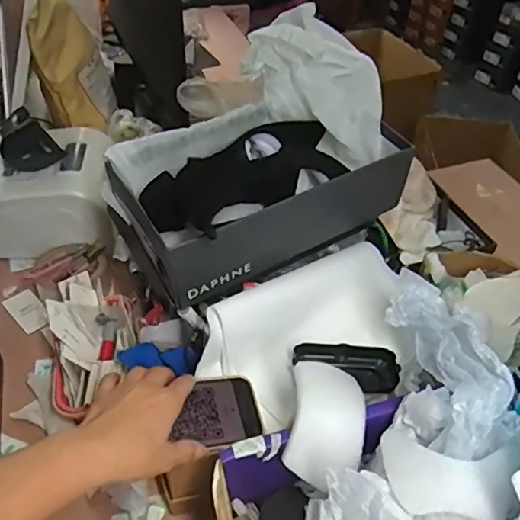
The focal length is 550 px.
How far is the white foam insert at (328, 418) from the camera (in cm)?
49.0
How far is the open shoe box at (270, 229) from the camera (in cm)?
63.9
